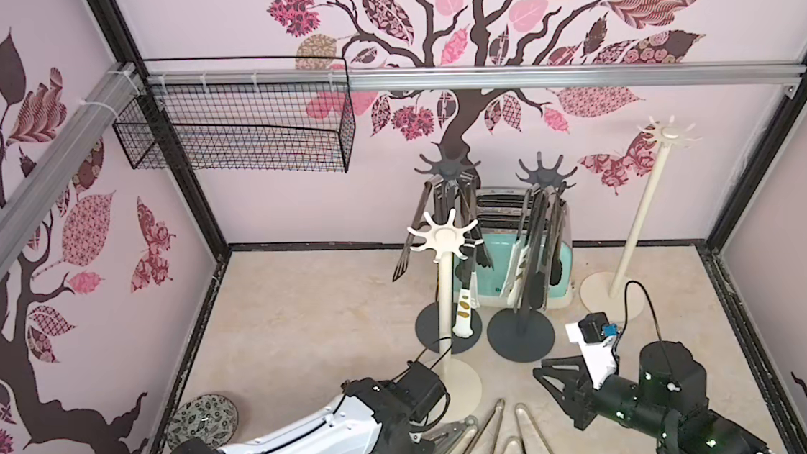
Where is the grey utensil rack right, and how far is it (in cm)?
(526, 334), 107.1 cm
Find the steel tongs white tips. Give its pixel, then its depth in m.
(514, 282), 0.861 m
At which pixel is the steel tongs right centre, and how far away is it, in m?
(519, 410), 0.966 m
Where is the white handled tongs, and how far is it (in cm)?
(470, 298), 73.6 cm
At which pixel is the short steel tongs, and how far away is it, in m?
(513, 440), 0.925 m
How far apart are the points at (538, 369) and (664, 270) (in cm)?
61.5
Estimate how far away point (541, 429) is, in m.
0.94
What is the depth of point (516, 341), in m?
1.06
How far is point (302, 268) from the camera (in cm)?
119.4
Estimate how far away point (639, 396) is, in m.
0.62
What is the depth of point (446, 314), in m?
0.80
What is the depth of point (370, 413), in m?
0.60
